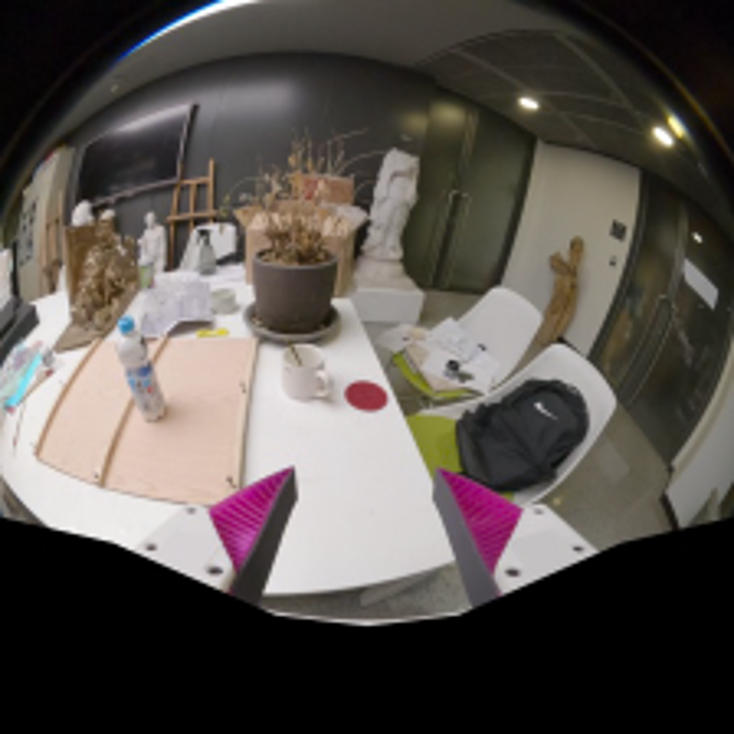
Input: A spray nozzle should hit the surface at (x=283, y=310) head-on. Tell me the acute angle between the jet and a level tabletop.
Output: Around 7 deg.
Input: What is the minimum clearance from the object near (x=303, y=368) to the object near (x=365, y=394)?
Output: Around 3.9 centimetres.
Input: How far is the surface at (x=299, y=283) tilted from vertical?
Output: Around 3 deg.
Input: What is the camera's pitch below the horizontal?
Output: Around 36 deg.
